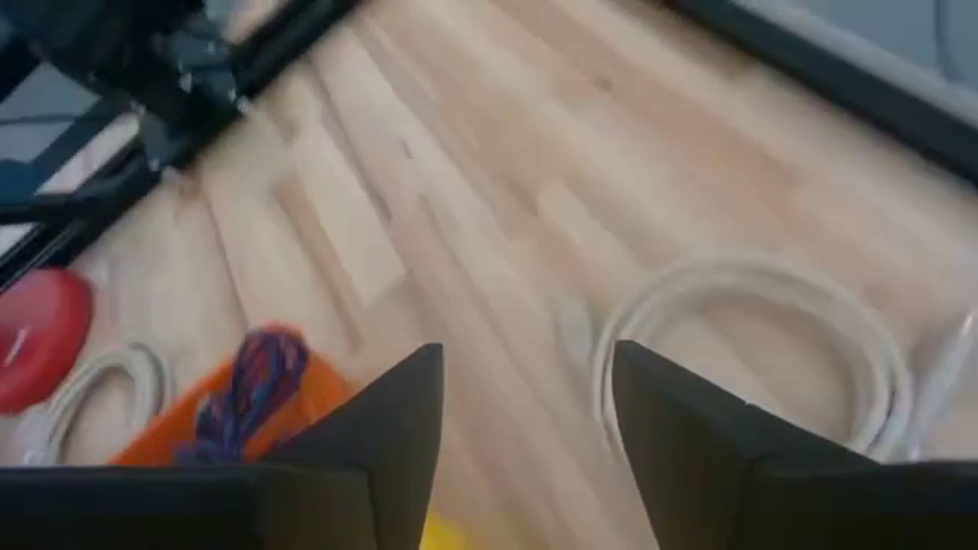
Measured at the fingertips, my distance to the coil at (764, 344) is 7.2 in.
